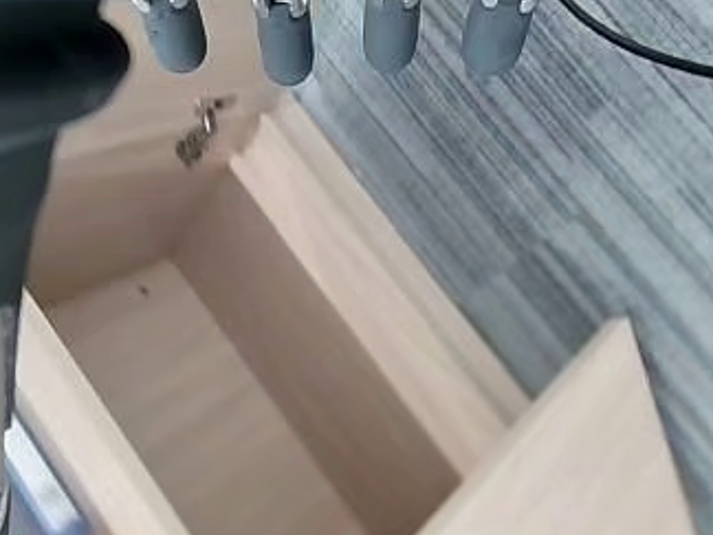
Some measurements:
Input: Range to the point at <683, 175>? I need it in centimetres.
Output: 68.2 cm
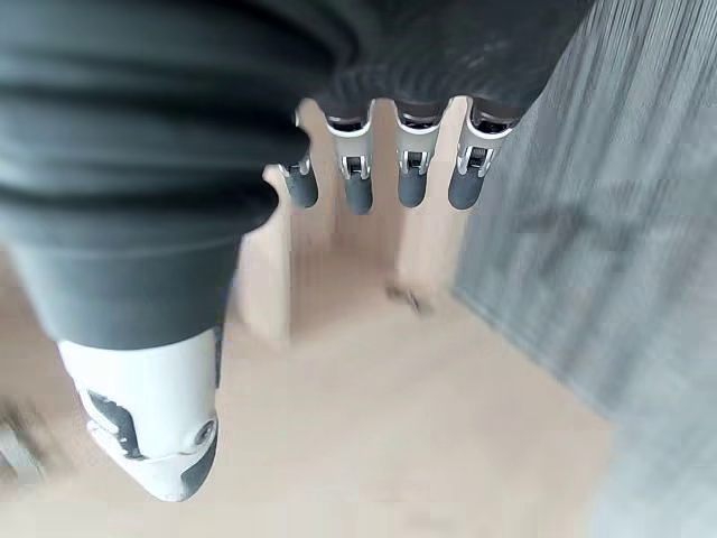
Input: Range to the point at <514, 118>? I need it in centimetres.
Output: 12.2 cm
